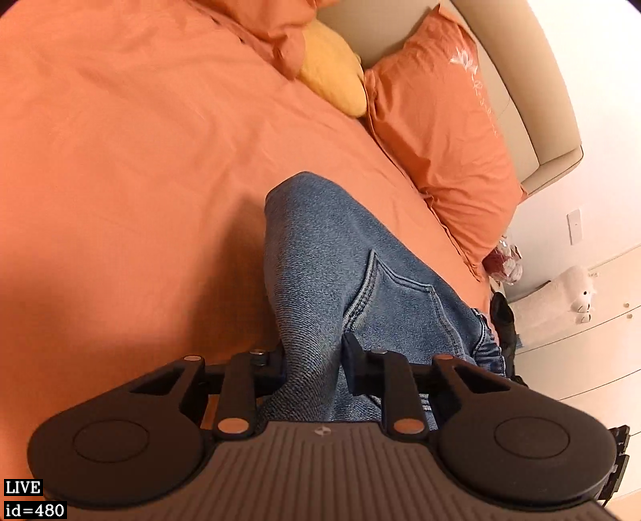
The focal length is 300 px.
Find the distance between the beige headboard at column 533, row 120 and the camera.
I'd say 0.709m.
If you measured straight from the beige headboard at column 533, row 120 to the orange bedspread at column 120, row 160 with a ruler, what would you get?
Just about 1.108m.
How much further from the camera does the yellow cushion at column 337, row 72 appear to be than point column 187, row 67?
0.205m, approximately.
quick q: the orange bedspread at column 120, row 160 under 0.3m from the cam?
yes
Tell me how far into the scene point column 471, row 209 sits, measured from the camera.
0.693m or so.
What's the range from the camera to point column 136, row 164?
It's about 0.186m away.
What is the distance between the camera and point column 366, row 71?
0.516m from the camera.
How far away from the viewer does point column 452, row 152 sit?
0.595m from the camera.
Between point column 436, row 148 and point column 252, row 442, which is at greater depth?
Point column 436, row 148 is the more distant one.
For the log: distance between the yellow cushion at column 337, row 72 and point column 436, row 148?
That's roughly 0.281m.
